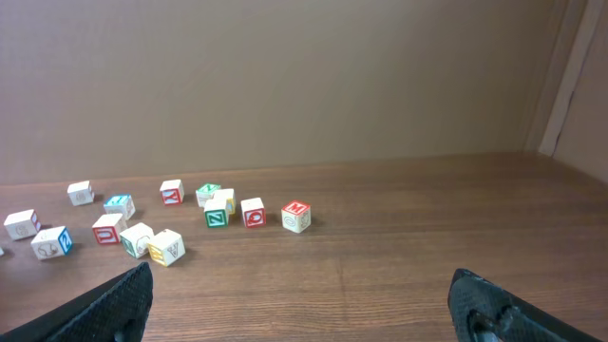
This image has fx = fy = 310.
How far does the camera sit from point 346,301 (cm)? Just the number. 31.4
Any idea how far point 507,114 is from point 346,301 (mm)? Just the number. 531
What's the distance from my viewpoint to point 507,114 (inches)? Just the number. 24.0
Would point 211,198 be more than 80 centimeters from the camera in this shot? No.
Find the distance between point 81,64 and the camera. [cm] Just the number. 53.6
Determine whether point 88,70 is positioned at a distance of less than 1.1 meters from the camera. Yes.
